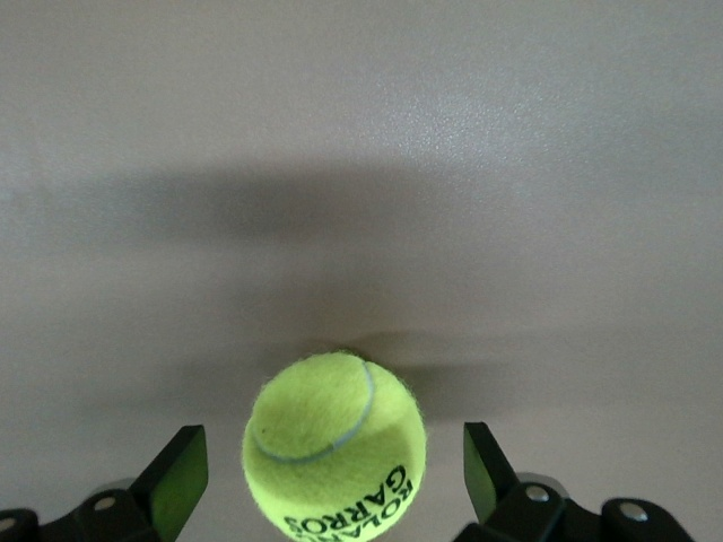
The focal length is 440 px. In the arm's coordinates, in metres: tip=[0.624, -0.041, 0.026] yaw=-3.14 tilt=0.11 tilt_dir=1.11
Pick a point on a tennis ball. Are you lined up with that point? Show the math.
Tennis ball: pixel (334, 445)
Spot straight below the gripper: (335, 431)
Gap right in the image ~ 0.003 m
Gap up in the image ~ 0.009 m, after correcting for the viewing angle (in raw pixels, the point is below the landing spot)
Image right, in the arm's axes = (cos(yaw), sin(yaw)) = (cos(-3.14), sin(-3.14)) = (-1.000, -0.002)
Image up, in the arm's axes = (-sin(yaw), cos(yaw)) = (0.002, -1.000)
Move = gap right * image right + gap up * image up = 0.003 * (-1.000, -0.002) + 0.009 * (0.002, -1.000) = (-0.003, -0.009) m
Goal = tip + move = (0.624, -0.041) + (-0.003, -0.009) = (0.621, -0.050) m
Distance to move = sqrt((-0.003)**2 + (-0.009)**2) = 0.009 m
Lined up (within 0.02 m)? 0.009 < 0.02, so yes
